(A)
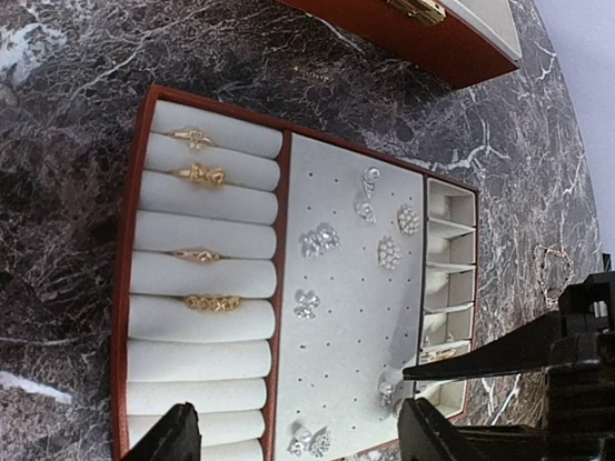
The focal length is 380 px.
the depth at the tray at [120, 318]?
114 millimeters
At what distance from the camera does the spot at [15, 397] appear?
106 millimeters
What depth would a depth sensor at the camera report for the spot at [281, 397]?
146 millimeters
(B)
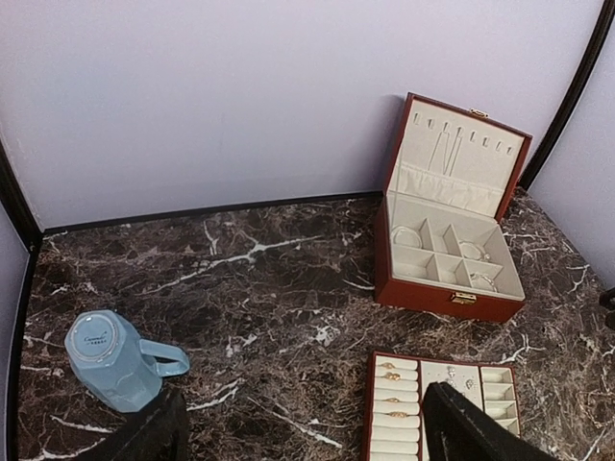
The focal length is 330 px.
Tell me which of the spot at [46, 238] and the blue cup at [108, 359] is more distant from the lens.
The spot at [46, 238]
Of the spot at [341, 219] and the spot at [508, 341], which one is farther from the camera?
The spot at [341, 219]
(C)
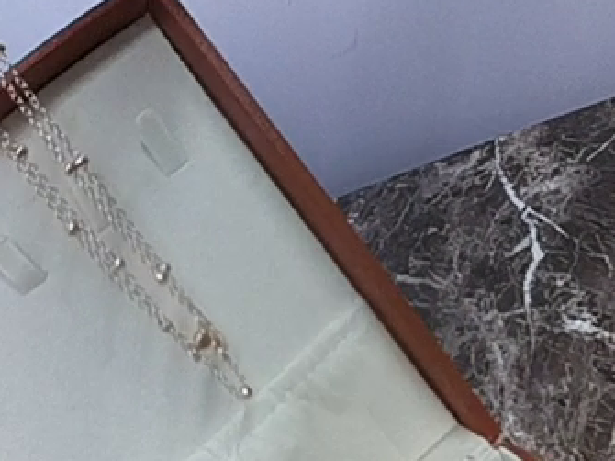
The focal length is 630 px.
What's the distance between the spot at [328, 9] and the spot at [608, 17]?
239 millimeters
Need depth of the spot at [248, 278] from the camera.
176 millimeters
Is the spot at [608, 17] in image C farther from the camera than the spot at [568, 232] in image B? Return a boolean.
False
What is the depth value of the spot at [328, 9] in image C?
525 millimeters
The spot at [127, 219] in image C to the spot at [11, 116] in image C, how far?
42 millimeters
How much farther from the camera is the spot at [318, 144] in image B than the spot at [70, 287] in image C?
367 millimeters
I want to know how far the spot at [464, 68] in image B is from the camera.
487 millimeters
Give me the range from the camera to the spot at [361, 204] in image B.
593 millimeters
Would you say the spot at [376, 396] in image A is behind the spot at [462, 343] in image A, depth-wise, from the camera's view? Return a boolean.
False
